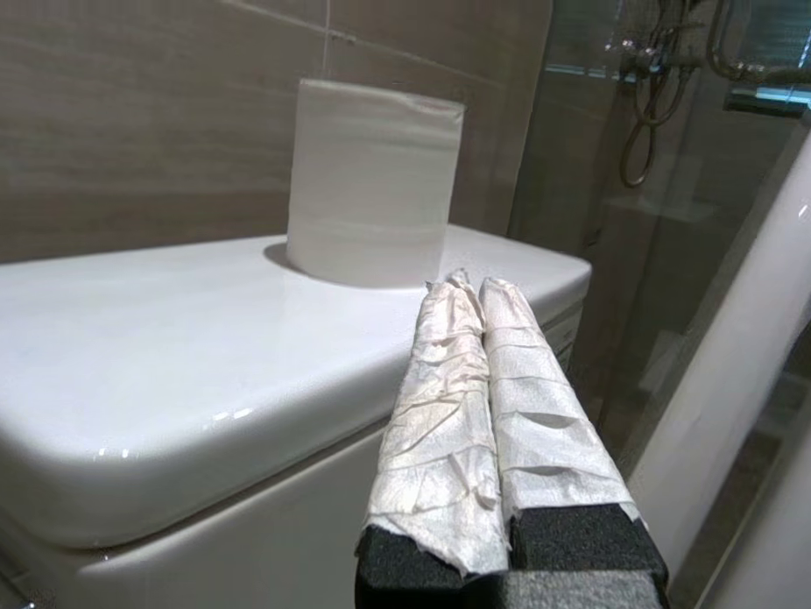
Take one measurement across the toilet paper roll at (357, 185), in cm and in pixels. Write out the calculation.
True span ≈ 8.7 cm
Endpoints: (291, 176), (451, 200)
Apparent span = √((451 - 291)² + (200 - 176)²) = 162 px
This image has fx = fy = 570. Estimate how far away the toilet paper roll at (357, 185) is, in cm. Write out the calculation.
Distance = focal length × true span / apparent span = 570 × 8.7 / 162 = 30.6 cm
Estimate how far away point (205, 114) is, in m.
0.391
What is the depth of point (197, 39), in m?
0.370
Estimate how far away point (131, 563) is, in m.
0.144
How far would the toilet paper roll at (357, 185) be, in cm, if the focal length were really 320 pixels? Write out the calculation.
Distance = focal length × true span / apparent span = 320 × 8.7 / 162 = 17.2 cm
